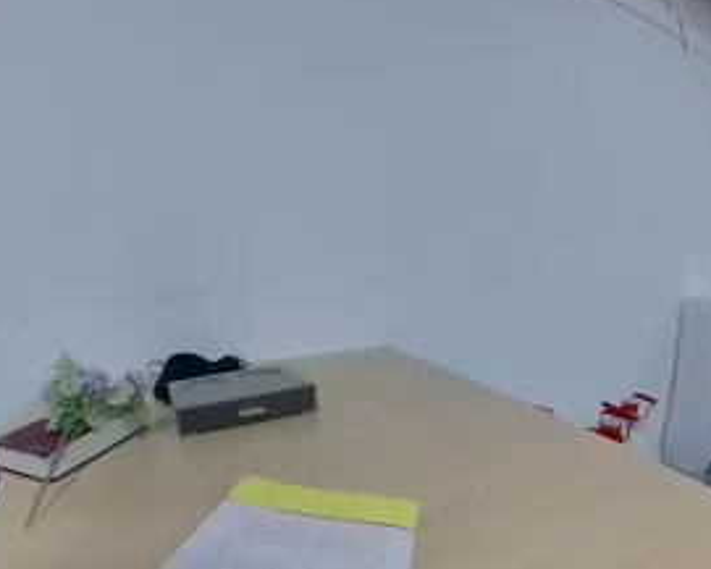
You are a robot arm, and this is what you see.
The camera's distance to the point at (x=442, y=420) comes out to 0.60 m.
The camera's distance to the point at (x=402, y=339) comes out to 1.24 m.
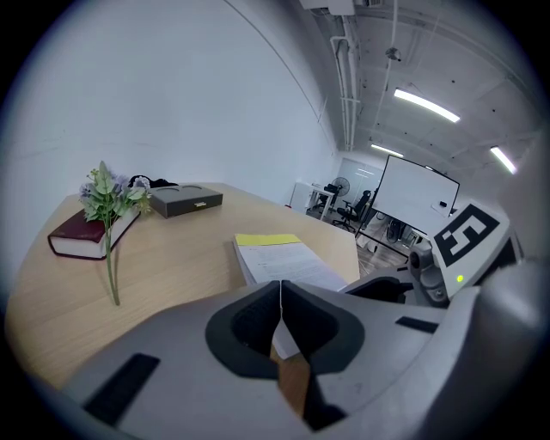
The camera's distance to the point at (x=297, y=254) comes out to 0.30 m.
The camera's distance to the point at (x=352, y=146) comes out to 4.15 m.
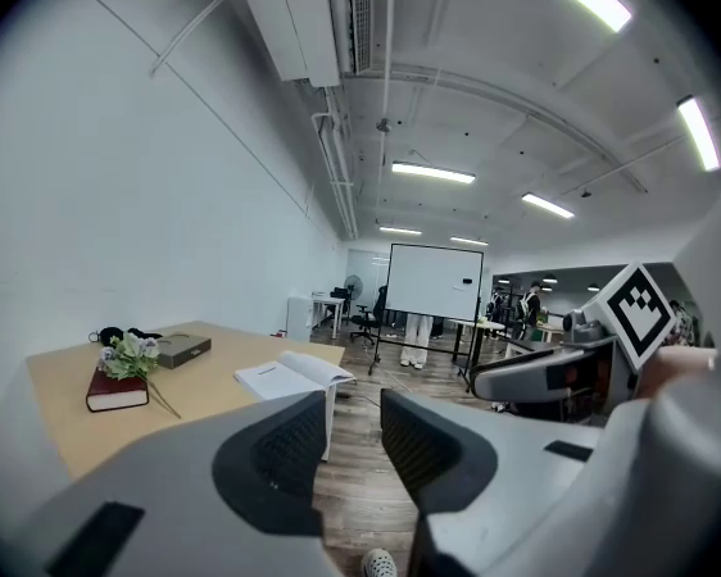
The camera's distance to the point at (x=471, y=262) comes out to 2.32 m.
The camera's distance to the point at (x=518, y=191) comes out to 3.44 m.
